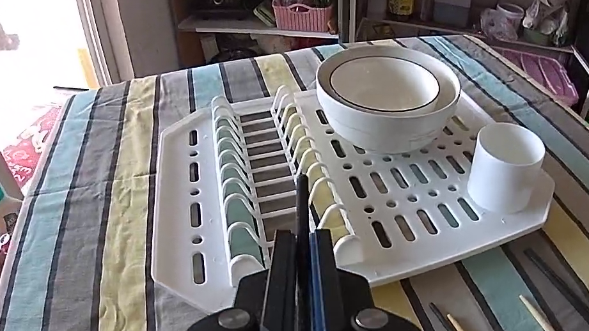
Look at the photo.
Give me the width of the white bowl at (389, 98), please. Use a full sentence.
The white bowl at (389, 98) is approximately 14.7 cm in width.
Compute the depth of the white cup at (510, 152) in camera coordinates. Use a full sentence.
The distance from the camera to the white cup at (510, 152) is 34.3 cm.
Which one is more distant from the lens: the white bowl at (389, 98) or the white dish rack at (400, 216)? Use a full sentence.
Between the white bowl at (389, 98) and the white dish rack at (400, 216), the greater distance from the camera belongs to the white bowl.
